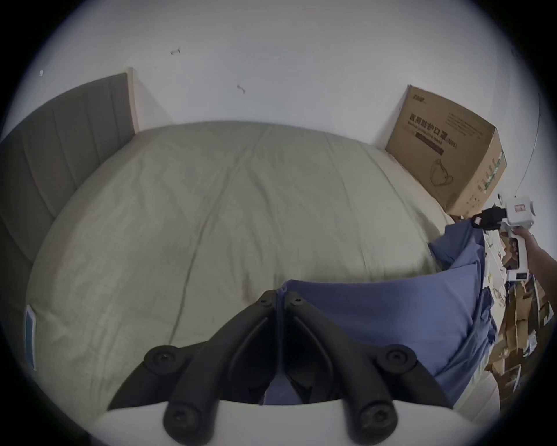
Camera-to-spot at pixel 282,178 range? ~0.383 metres
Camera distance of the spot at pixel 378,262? ~0.258 metres
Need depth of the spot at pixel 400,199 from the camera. ~0.440 metres
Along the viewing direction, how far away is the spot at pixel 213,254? ~0.226 metres
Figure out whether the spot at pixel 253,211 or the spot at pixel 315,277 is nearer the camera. the spot at pixel 315,277
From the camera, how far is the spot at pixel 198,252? ~0.223 metres
